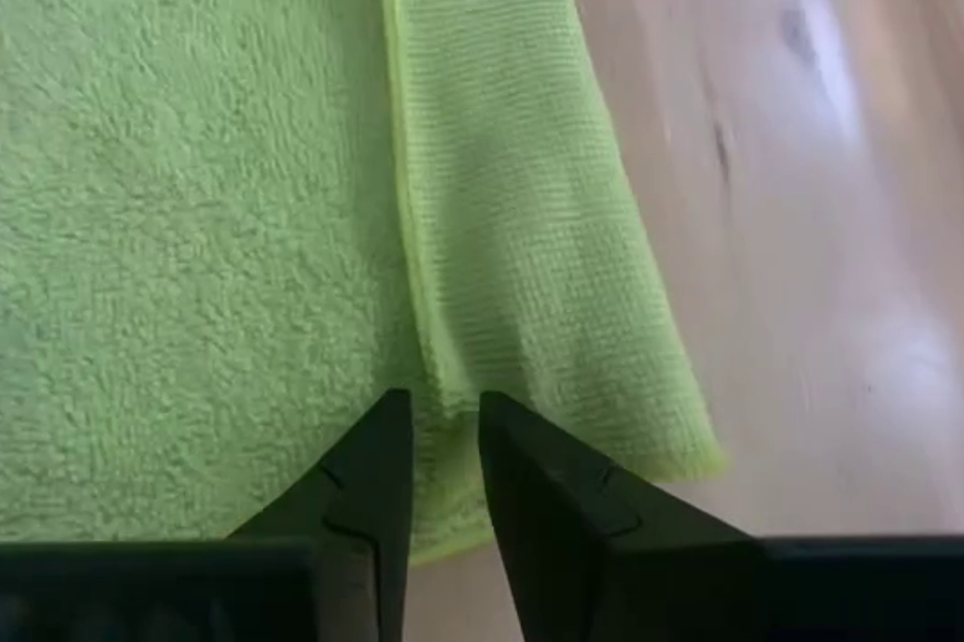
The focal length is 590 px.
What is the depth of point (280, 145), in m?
0.127
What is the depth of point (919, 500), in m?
0.124
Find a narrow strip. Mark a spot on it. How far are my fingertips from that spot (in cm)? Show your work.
Where the fingertips would meet: at (462, 413), depth ~ 10.9 cm
Narrow strip: at (525, 264), depth ~ 11.7 cm
Forward = object depth - fingertip depth = 11.7 - 10.9 = 0.8 cm
Right of the fingertips ~ 1.3 cm
Down from the fingertips ~ -2.8 cm
Distance = sqrt(forward**2 + right**2 + down**2) = sqrt(0.8**2 + 1.3**2 + (-2.8)**2) = 3.2 cm
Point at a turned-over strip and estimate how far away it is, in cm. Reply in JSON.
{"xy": [436, 383], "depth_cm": 11.6}
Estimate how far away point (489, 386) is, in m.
0.116
